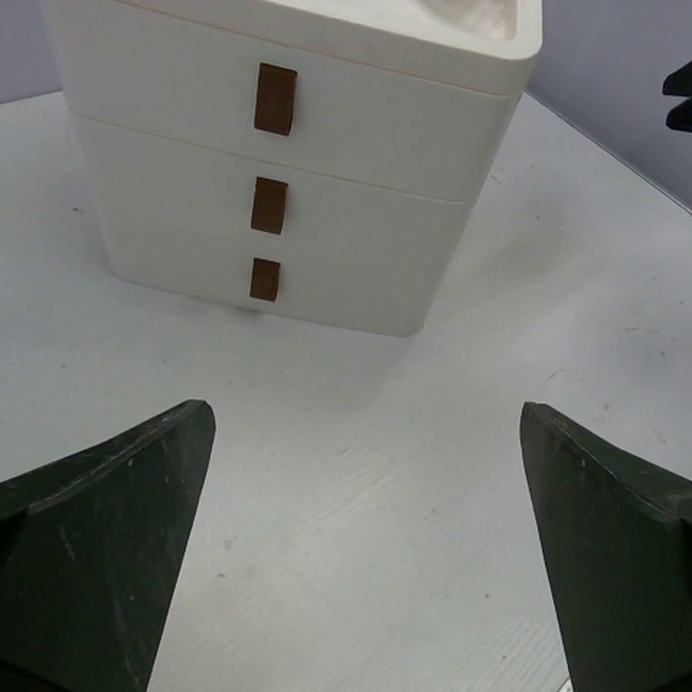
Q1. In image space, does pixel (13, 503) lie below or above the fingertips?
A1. below

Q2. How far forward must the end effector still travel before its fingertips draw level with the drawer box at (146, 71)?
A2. 234 mm

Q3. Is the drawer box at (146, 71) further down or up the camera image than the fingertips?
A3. up

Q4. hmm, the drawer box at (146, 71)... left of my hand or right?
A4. left

